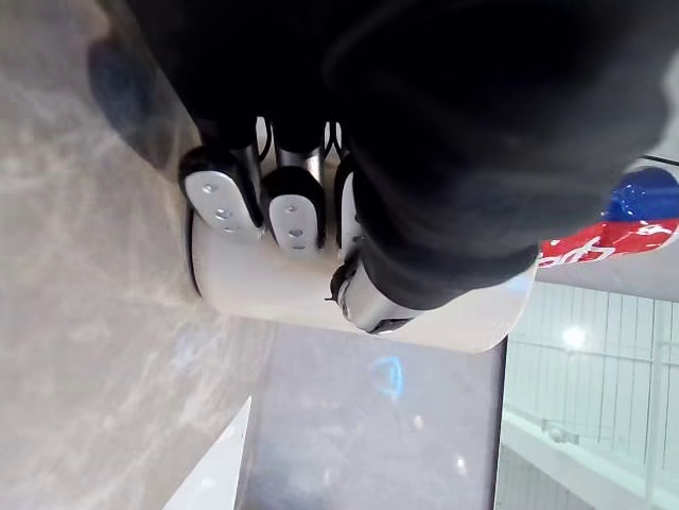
I need to know if the white container @ (286, 287) is closer than 30 cm to the camera. Answer: Yes.
how about pixel (116, 174), is it farther than 16 cm from the camera Answer: No.
From the camera's point of view, which is nearer: pixel (631, 91) or pixel (98, 357)? Answer: pixel (631, 91)
